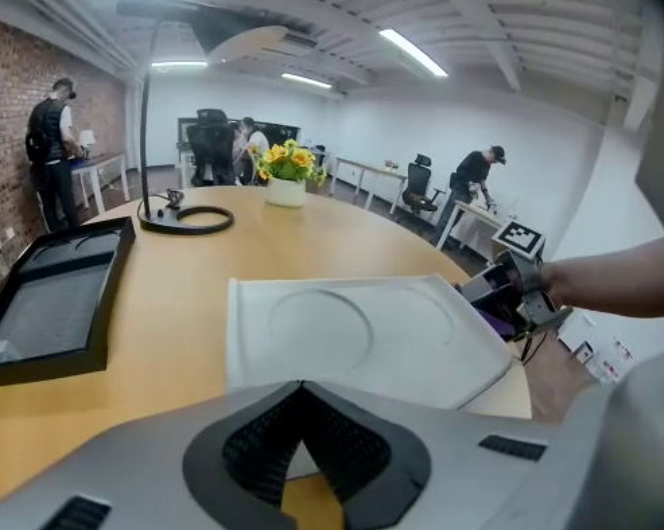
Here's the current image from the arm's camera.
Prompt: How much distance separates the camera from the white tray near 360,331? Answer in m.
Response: It's roughly 0.152 metres from the lens.

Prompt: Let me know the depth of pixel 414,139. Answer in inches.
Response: Estimated at 134.5 inches.

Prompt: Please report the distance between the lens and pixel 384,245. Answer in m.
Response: About 0.509 metres.

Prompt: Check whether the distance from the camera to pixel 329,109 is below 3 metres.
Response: no

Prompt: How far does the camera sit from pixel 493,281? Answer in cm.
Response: Estimated at 24.2 centimetres.

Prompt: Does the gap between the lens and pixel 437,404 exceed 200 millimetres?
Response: no

